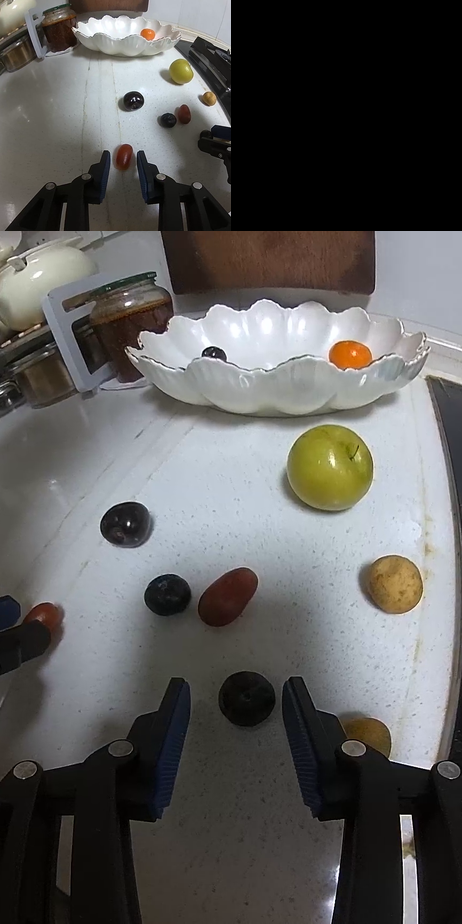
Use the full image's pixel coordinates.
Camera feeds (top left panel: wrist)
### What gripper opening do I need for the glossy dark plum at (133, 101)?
It measures about 2.9 centimeters.

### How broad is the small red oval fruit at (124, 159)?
Just about 1.7 centimeters.

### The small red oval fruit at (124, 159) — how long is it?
Roughly 3.0 centimeters.

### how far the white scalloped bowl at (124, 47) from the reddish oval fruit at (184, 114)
roughly 16.0 centimeters

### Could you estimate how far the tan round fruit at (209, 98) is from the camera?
Depth: 17.4 centimeters.

